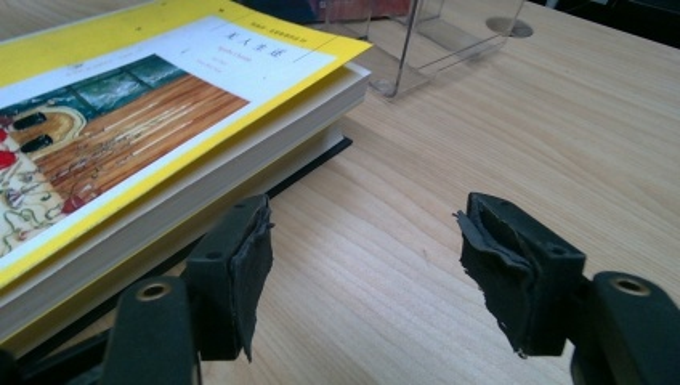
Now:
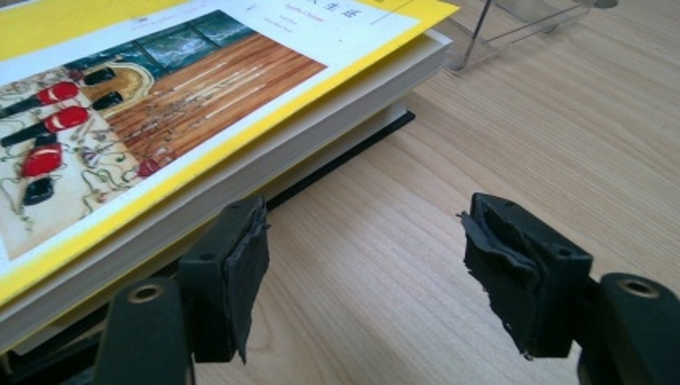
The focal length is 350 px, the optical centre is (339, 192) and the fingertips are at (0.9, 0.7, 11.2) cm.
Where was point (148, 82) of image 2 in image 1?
[79, 124]
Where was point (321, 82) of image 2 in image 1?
[242, 117]
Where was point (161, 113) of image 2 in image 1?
[90, 152]
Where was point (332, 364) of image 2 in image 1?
[272, 384]
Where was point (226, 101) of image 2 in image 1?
[154, 138]
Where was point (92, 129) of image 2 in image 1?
[18, 171]
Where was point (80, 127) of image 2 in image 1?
[7, 170]
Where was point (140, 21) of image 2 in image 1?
[75, 67]
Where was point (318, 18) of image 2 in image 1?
[246, 58]
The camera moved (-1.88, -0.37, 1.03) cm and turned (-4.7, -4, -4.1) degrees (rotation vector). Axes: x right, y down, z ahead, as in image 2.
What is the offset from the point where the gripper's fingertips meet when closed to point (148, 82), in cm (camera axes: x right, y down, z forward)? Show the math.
Match in image 1: (79, 124)
Lens distortion: small
Corrected for the turn = (79, 124) rotated by (4.7, 4, 4.1) degrees = (116, 80)
Parallax in x = 116 - 148 = -32 px
Pixels from centre = 116 - 339 = -223 px
Depth = (focal length * move right - pixels from centre * move ahead) / parallax = (350 * (-1.88) - (-223) * 1.03) / (-32) = (-658 - (-229.69)) / (-32) = -428.31 / (-32) = 13.4 cm
Right of the camera = (x - centre x) * depth / focal length = (148 - 339) * 13.4 / 350 = -7.3 cm
Down from the camera = (y - centre y) * depth / focal length = (82 - 192) * 13.4 / 350 = -4.2 cm
Offset = (right, down, depth) - fingertips = (-7.3, -4.2, 13.4) - (0.9, 0.7, 11.2) = (-8.2, -4.9, 2.2) cm
Between the fingers? no
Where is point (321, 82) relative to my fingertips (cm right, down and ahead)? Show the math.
Match in image 1: (242, 117)
Lens distortion: small
Corrected for the turn = (242, 117) rotated by (4.7, 4, 4.1) degrees = (273, 82)
Parallax in x = 273 - 321 = -48 px
Pixels from centre = 273 - 339 = -66 px
Depth = (focal length * move right - pixels from centre * move ahead) / parallax = (350 * (-1.88) - (-66) * 1.03) / (-48) = (-658 - (-67.98)) / (-48) = -590.02 / (-48) = 12.3 cm
Right of the camera = (x - centre x) * depth / focal length = (321 - 339) * 12.3 / 350 = -0.6 cm
Down from the camera = (y - centre y) * depth / focal length = (82 - 192) * 12.3 / 350 = -3.9 cm
Offset = (right, down, depth) - fingertips = (-0.6, -3.9, 12.3) - (0.9, 0.7, 11.2) = (-1.5, -4.6, 1.1) cm
Between the fingers? no
